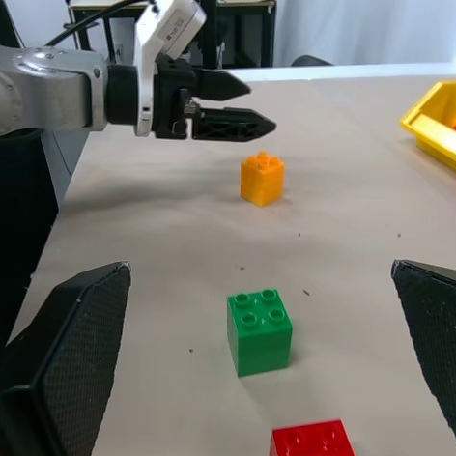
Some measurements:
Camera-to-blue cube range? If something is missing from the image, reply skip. skip
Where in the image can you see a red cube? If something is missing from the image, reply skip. <313, 445>
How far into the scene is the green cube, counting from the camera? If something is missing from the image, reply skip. 202 mm
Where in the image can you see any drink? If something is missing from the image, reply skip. skip
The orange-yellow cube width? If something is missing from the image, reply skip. 42 mm
